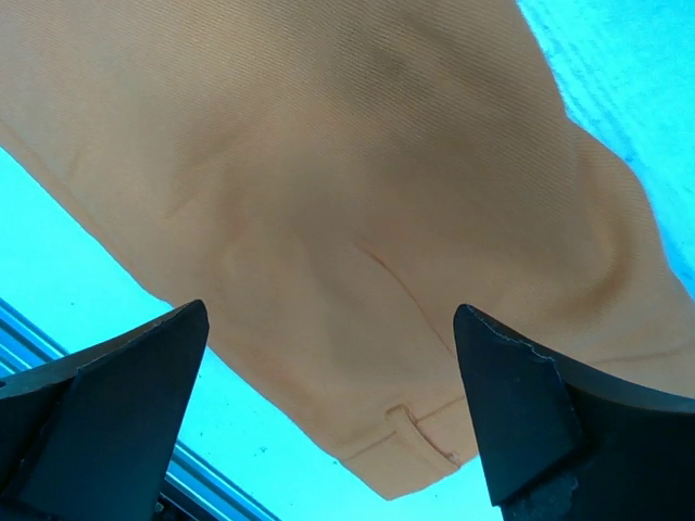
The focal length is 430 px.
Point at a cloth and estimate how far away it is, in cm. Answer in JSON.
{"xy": [326, 163], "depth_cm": 19.4}
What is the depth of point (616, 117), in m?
0.164
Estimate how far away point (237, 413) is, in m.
0.283
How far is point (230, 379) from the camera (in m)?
0.271
